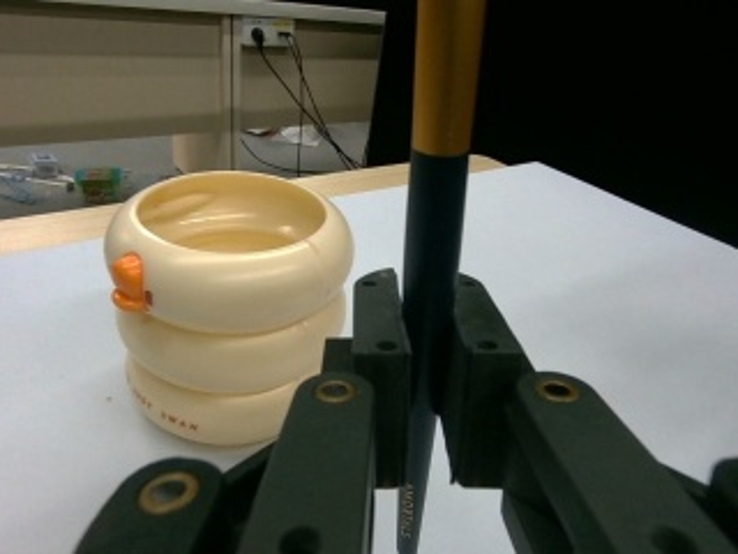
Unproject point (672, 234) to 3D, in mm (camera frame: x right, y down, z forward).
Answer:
(314, -44, 512)

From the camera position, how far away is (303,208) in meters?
0.243

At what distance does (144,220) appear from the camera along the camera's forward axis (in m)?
0.216

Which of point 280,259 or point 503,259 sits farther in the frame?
point 503,259

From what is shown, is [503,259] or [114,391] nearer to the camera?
[114,391]

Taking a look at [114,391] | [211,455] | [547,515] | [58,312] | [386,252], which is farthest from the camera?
[386,252]

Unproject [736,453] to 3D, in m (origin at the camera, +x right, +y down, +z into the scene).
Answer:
(0.198, 0.095, 0.265)

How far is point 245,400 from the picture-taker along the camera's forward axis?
21.2 centimetres

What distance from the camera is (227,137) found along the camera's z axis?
66.73 inches

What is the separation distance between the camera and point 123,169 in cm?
197.4

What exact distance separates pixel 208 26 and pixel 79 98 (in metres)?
0.419

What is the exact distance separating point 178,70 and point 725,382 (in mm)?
1579

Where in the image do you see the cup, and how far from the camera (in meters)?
[229,305], 0.182 meters

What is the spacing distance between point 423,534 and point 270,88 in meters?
1.675

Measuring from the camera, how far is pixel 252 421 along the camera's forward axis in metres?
0.216

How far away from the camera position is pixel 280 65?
1634mm

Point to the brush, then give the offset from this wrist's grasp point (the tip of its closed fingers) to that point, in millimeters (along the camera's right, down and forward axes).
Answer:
[439,174], offset (0, -23, -38)

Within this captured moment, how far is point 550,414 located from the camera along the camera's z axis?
0.065 m

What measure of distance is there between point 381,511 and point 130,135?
1.591 meters
